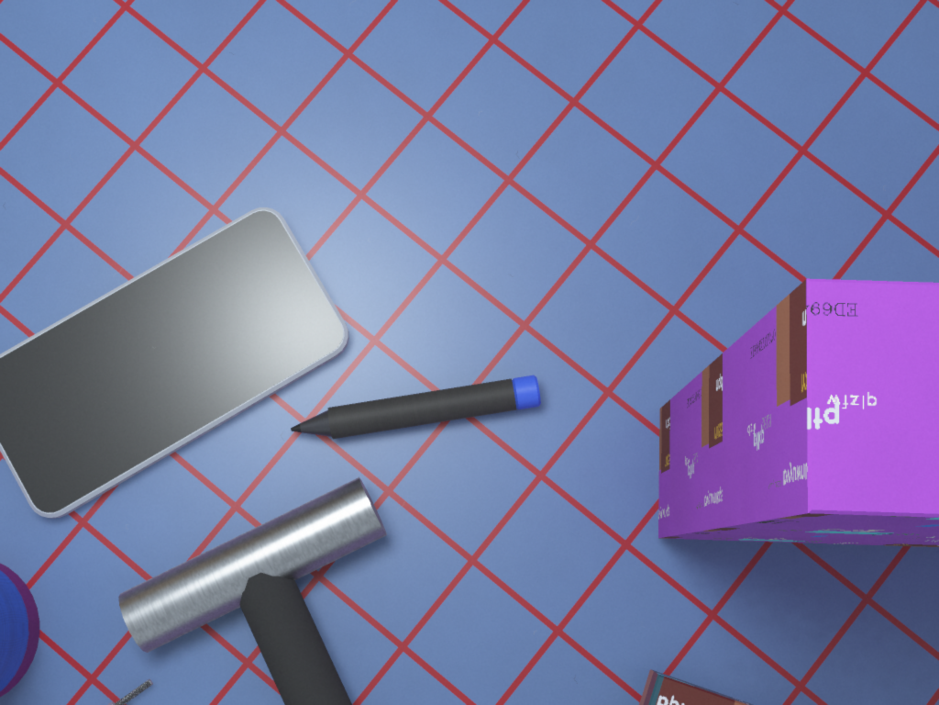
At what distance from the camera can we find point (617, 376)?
1.983 ft

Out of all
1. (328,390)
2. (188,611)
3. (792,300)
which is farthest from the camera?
(328,390)

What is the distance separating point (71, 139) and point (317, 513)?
0.675 ft

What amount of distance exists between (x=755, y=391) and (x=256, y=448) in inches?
10.79

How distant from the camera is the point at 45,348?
60.0cm

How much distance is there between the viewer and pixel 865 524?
377 mm

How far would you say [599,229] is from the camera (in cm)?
61.5

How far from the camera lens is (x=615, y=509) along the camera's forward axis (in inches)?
23.45

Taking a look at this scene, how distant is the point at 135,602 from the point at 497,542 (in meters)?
0.152

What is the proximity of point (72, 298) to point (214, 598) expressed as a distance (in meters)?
0.150

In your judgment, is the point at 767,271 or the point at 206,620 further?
the point at 767,271

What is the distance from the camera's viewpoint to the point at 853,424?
325mm

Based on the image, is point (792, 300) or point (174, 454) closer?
point (792, 300)

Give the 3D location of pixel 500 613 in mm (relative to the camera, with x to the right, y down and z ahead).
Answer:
(13, 111, 589)

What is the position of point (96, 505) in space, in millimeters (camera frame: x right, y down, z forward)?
(-160, 66, 598)

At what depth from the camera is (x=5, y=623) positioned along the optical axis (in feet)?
1.798

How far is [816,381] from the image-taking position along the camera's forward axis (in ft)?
1.072
